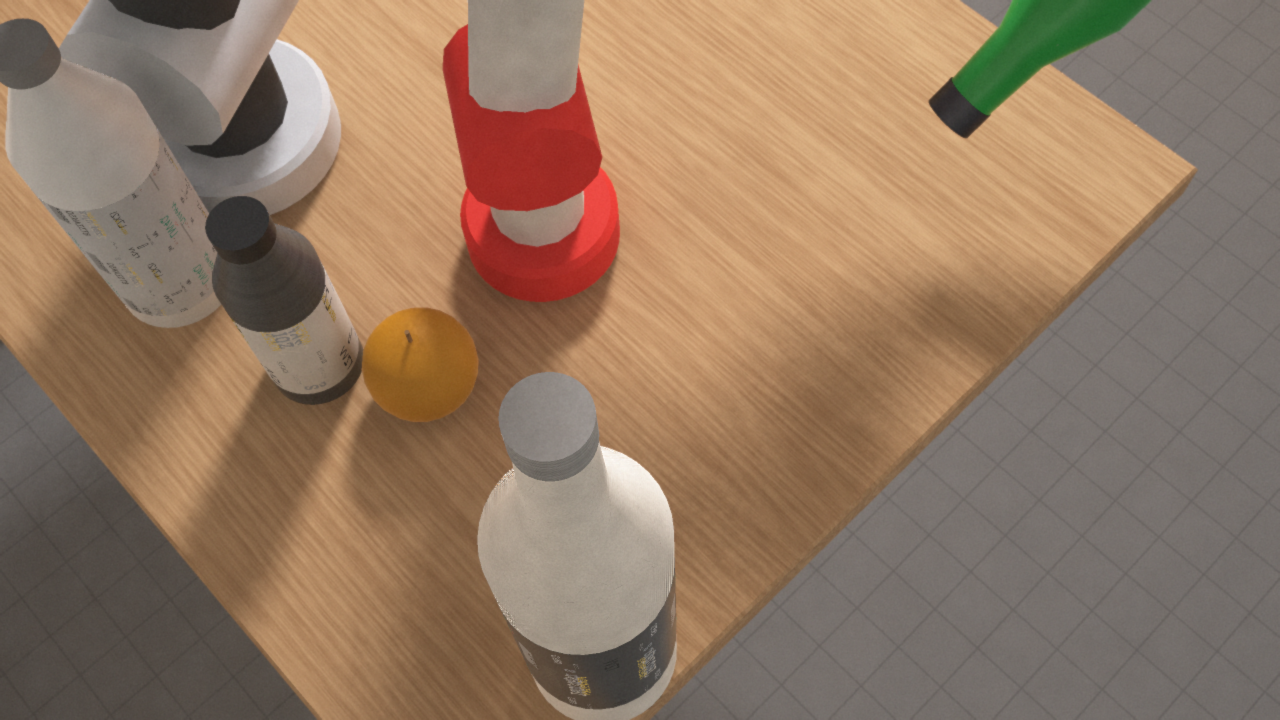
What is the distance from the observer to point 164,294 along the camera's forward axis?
0.730 meters

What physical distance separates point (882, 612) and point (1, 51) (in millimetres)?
999

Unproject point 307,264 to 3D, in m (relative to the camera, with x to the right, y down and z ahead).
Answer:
(-0.165, -0.047, 0.649)

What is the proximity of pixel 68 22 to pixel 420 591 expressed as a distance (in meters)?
0.468

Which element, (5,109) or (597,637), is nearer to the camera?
(597,637)

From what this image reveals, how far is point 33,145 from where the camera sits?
0.618 meters

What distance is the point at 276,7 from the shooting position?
71.7 centimetres

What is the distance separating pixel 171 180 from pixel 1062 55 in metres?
0.468

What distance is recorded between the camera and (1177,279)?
1490 millimetres

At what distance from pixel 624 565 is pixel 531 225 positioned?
0.951 ft

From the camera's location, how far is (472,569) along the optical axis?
694mm

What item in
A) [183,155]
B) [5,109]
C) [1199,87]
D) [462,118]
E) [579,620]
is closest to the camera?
[579,620]

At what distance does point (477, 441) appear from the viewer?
0.726 metres

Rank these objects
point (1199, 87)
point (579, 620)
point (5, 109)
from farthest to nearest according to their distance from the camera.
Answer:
point (1199, 87) → point (5, 109) → point (579, 620)

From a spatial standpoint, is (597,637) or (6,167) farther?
(6,167)

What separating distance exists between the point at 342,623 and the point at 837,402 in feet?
0.958

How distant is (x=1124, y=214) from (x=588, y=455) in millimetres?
491

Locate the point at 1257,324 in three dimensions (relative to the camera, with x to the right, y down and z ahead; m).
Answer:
(0.689, -0.040, 1.462)

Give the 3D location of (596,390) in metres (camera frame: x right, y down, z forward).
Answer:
(-0.024, 0.017, 0.737)

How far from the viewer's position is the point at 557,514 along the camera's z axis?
0.438 m

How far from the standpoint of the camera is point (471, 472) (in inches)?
28.26

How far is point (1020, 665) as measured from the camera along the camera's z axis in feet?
4.285
